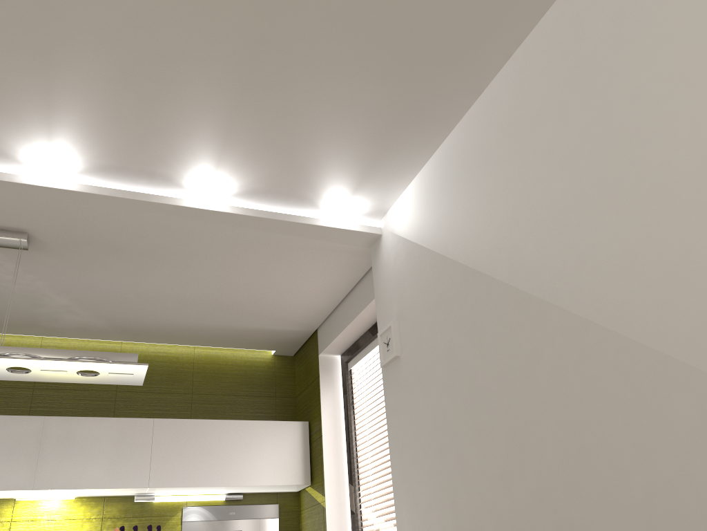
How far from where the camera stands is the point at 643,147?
167cm

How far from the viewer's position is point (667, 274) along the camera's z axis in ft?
5.10

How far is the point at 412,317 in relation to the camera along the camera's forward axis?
284 centimetres

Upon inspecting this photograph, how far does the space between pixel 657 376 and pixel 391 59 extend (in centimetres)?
143

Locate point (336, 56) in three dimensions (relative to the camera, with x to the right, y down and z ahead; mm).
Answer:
(-62, -770, 2258)

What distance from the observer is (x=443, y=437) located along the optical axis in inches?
97.3

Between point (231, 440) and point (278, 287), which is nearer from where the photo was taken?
point (278, 287)

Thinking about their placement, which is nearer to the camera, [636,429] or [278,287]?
[636,429]

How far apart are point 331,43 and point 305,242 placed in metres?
1.30

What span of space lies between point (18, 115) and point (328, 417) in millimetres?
2685

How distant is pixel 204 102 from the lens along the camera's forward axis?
2.42 meters

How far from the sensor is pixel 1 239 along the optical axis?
298 centimetres

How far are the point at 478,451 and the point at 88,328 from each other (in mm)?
2951

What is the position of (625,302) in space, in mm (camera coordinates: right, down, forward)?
(742, 101, 1672)

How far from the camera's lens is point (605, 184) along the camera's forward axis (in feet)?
5.87

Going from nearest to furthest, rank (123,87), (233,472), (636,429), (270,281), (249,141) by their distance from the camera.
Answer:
(636,429), (123,87), (249,141), (270,281), (233,472)

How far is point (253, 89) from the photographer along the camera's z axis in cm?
238

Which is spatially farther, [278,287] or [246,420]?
[246,420]

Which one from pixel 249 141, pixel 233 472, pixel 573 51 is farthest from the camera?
pixel 233 472

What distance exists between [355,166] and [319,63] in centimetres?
67

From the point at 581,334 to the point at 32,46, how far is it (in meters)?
2.06

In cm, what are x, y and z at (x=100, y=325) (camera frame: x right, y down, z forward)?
(-169, 40, 410)

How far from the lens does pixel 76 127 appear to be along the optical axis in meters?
2.50
